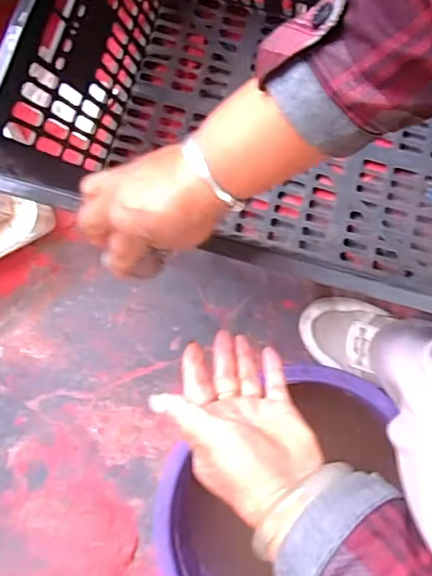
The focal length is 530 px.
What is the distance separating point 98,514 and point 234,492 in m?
0.42

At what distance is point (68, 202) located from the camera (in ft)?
1.49

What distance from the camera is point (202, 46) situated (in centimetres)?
69.3

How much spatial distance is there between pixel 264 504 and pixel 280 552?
27 mm

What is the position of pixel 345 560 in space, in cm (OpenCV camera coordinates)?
(7.8, 14.2, 33.6)

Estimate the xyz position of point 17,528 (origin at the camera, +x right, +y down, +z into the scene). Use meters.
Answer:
(-0.219, 0.259, 0.783)

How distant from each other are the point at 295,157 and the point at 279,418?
0.691ft

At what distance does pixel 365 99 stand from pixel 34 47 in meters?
0.35

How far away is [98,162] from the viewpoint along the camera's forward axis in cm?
69.3

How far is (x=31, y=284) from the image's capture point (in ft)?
2.51

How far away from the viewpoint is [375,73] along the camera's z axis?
25.9 centimetres

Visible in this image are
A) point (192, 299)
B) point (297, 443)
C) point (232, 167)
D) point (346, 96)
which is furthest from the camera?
point (192, 299)

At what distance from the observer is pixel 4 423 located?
77.6 centimetres

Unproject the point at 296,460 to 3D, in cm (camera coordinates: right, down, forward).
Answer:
(6.0, 10.6, 39.2)

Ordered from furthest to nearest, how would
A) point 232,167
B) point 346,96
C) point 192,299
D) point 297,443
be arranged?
point 192,299
point 297,443
point 232,167
point 346,96

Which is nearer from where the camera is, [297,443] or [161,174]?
[161,174]

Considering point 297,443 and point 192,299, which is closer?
point 297,443

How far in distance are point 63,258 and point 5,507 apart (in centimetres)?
29.7

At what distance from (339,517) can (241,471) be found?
7.0 centimetres

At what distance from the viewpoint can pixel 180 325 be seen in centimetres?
73.7

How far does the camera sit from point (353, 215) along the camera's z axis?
67.7 cm

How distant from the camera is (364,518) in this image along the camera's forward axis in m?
0.35

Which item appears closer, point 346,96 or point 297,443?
point 346,96
